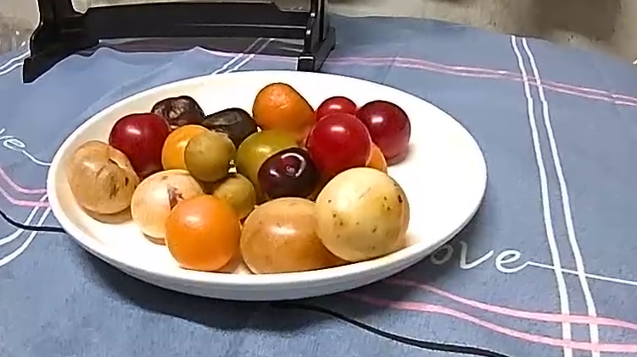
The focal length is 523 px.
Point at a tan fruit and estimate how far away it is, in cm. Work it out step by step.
Position in the image: (360, 214)
Edge pixels: (315, 222), (409, 205)
Size in the image = sqrt((409 - 315)^2 + (222 - 205)^2) = 96 px
Physical size: about 3.9 cm
Depth = focal length * physical size / size in the image = 523 * 3.9 / 96 = 21.2 cm
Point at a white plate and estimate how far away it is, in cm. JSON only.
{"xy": [451, 196], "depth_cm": 27.7}
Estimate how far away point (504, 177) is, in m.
0.32
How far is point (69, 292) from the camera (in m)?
0.24
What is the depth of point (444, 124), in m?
0.33
